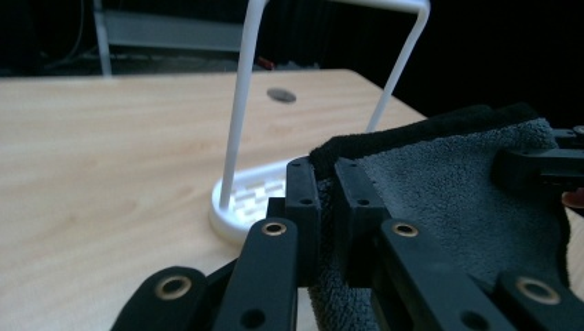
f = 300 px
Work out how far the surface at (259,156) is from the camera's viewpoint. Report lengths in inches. The camera is 13.6 in from the surface at (259,156).
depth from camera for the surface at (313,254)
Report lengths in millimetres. That's 78 mm.
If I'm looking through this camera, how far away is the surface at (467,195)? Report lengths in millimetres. 159 mm, roughly.
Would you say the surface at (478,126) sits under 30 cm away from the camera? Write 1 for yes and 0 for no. 1
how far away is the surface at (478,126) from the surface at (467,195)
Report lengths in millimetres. I get 37 mm.
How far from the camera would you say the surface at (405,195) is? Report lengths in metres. Somewhere near 0.129 m.
